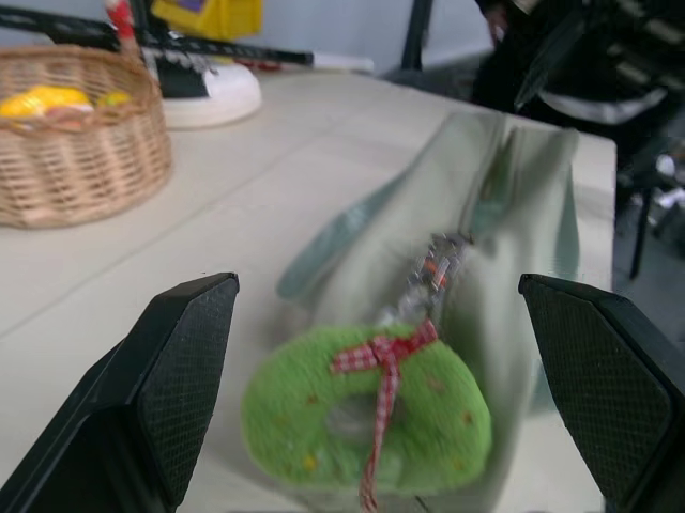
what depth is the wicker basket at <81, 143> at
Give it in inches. 12.9 inches.
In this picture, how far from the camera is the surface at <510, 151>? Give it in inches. 9.2 inches.
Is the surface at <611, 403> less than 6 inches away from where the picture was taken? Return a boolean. True
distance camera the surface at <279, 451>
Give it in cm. 14.2 centimetres.
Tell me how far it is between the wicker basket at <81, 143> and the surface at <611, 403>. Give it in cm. 37.8 centimetres.
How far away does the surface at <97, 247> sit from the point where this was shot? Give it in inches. 13.5 inches.
